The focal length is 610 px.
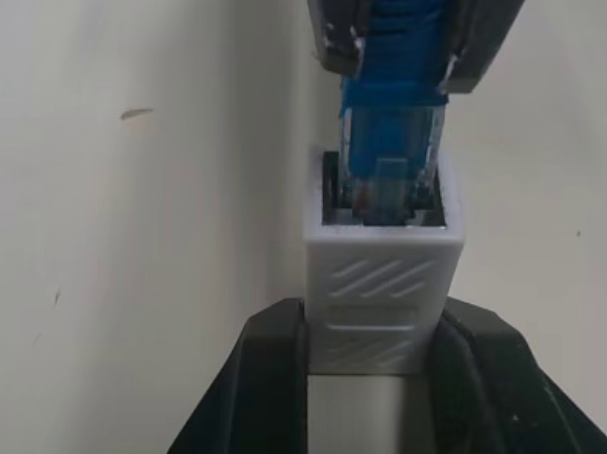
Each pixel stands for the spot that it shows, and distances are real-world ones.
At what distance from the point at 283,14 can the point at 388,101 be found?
0.328ft

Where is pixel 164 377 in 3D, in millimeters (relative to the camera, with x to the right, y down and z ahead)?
(-23, 25, 101)

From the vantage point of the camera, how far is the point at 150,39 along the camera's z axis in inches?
6.09

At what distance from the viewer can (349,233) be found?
7.5 centimetres

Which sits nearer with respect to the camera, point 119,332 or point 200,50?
point 119,332

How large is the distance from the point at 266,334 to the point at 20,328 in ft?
0.174

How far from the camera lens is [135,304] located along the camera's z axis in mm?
109

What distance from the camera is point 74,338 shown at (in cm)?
10.6

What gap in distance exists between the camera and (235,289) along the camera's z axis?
0.110 meters

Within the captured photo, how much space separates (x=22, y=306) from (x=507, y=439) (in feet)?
0.284

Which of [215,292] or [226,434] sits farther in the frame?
[215,292]

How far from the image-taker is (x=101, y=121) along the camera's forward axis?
0.452 feet

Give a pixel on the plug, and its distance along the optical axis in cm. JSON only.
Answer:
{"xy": [389, 152], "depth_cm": 7.2}

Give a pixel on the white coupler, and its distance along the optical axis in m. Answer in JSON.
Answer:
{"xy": [380, 284], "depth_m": 0.080}

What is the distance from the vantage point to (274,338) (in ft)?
0.253

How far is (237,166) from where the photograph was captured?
0.128 m

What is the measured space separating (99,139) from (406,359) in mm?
83

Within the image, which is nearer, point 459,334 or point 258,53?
point 459,334

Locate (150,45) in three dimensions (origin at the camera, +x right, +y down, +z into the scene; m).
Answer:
(-0.037, -0.045, 0.153)
